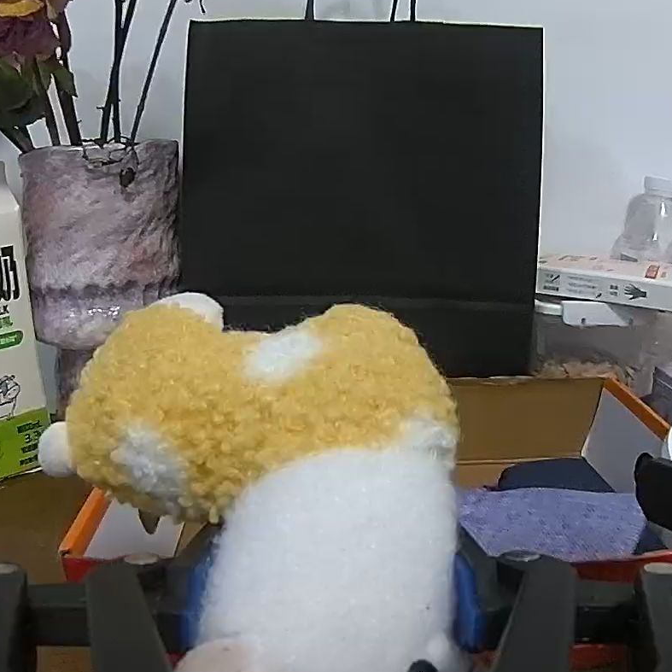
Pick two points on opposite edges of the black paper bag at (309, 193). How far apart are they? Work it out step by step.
Physical size ~ 24.7 cm
Endpoints: (182, 188), (538, 202)
Size in pixels = sqrt((538 - 182)**2 + (202 - 188)**2) = 356 px
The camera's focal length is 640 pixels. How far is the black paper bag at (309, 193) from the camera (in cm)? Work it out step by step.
Depth = focal length * physical size / size in pixels = 640 * 24.7 / 356 = 44.4 cm
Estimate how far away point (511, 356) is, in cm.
45.5
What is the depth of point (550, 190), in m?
0.534
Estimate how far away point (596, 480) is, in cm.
38.6
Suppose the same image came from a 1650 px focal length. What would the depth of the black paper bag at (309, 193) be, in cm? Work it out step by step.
Depth = focal length * physical size / size in pixels = 1650 * 24.7 / 356 = 114.5 cm
